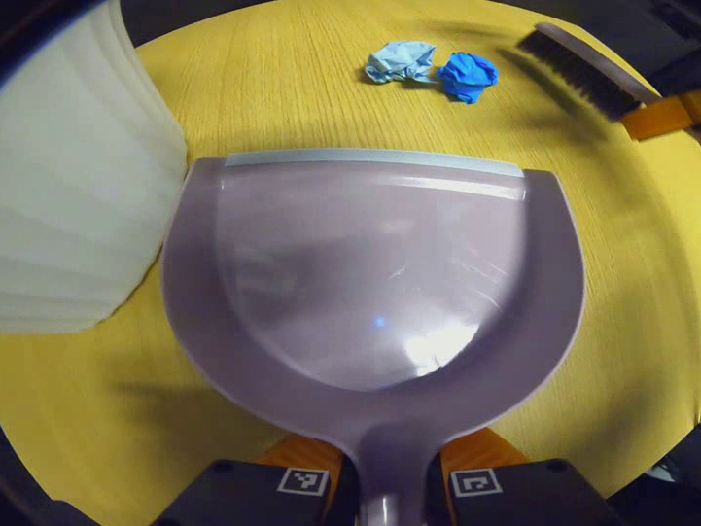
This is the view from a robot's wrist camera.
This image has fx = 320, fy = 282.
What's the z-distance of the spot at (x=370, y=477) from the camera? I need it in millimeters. It's about 87 millimeters away.
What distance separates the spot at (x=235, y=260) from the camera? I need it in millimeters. Roughly 159 millimeters from the viewpoint.
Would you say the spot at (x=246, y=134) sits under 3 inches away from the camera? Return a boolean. false
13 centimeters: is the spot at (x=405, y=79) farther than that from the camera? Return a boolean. true
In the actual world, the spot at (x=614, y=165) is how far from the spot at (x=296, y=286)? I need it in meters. 0.304 meters
